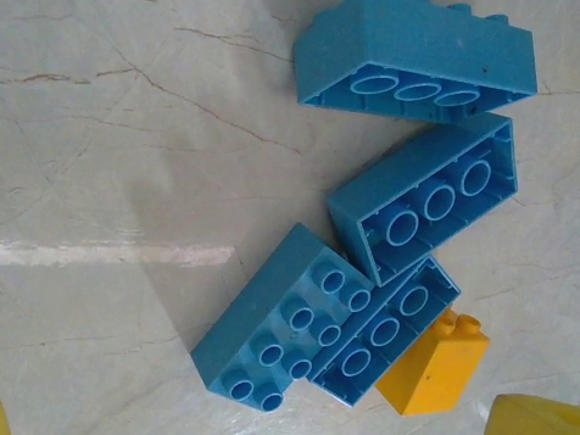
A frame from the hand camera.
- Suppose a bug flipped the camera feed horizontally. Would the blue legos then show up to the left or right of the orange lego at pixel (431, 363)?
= right
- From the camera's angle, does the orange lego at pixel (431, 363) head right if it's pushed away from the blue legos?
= yes
